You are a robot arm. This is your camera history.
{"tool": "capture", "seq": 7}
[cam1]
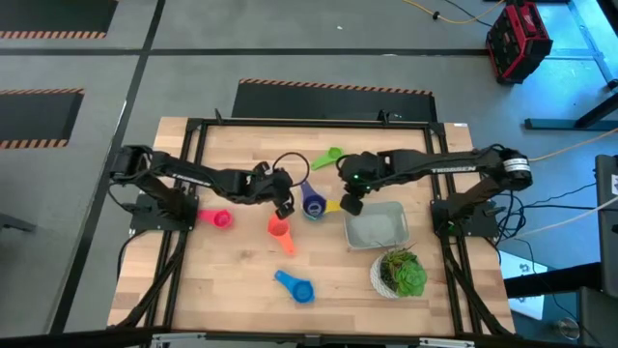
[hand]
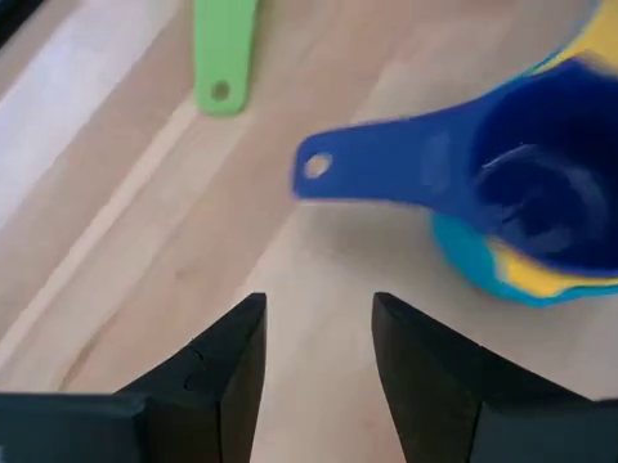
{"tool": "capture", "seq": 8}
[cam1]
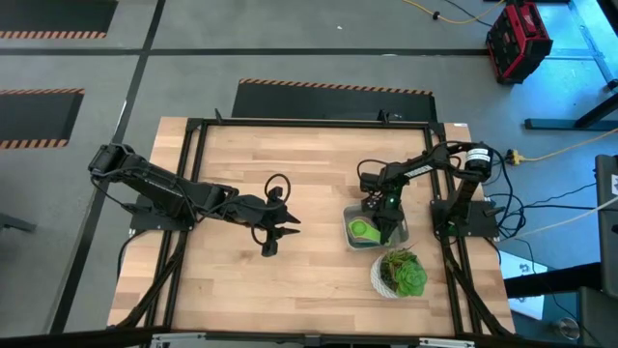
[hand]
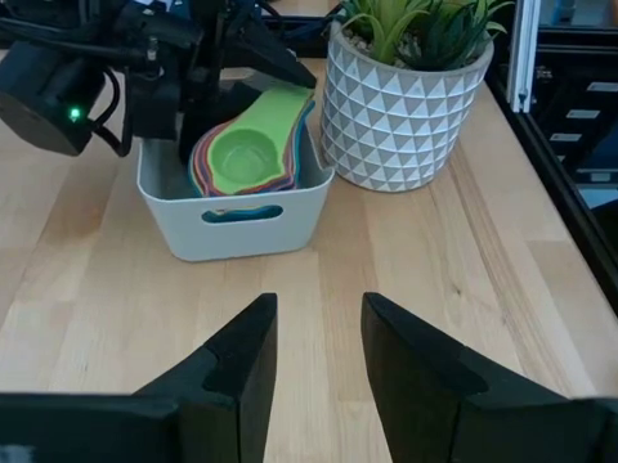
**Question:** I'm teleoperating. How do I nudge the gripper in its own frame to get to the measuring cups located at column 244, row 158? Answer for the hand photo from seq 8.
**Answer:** You'd move 3.7 cm to the left, 0.3 cm up and 21.8 cm forward.

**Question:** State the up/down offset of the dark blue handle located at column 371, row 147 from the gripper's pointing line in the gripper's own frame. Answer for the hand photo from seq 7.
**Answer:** A correction of 3.3 cm up.

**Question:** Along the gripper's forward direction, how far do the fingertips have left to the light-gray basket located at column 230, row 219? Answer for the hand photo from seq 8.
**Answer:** About 19.8 cm along the axis.

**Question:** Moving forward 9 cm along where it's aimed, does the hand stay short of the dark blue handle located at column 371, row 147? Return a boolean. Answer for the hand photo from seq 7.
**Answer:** false

